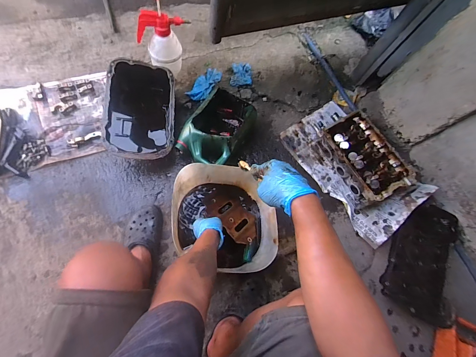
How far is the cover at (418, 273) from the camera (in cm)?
81.9
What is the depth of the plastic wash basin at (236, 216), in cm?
75.2
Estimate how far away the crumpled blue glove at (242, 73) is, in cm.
104.7
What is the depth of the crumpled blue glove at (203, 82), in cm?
99.4
